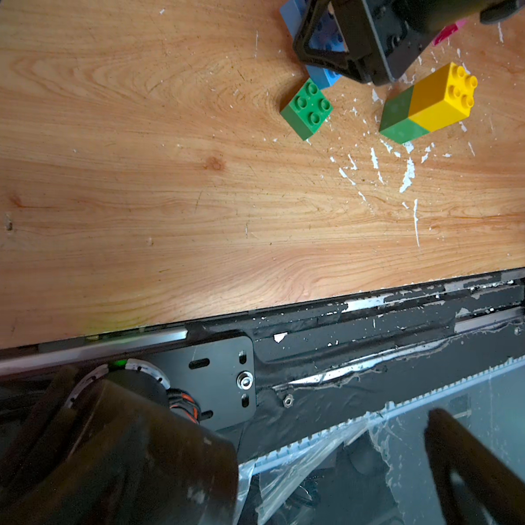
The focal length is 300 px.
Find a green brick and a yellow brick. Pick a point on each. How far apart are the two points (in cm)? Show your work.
Green brick: at (306, 112), depth ≈ 25.0 cm
Yellow brick: at (441, 100), depth ≈ 24.0 cm
Difference across the image ≈ 10.9 cm
Depth difference = 25.0 - 24.0 = 1.0 cm
Total distance = √(difference across the image² + depth difference²) = √(10.9² + 1.0²) = 10.9 cm
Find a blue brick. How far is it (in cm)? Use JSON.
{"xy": [321, 78], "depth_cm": 25.2}
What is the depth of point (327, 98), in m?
0.277
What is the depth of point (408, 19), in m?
0.170
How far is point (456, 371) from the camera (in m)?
0.358
